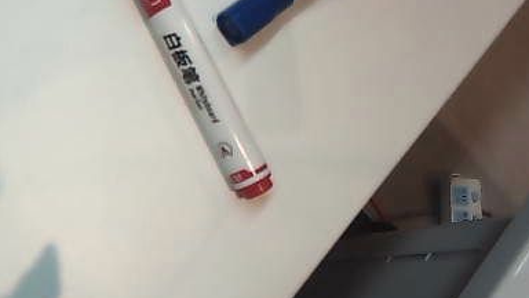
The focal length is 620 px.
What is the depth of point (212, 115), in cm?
24.1
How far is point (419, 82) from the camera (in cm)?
28.4
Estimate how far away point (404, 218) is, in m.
1.092
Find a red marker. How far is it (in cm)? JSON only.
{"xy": [174, 26], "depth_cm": 24.0}
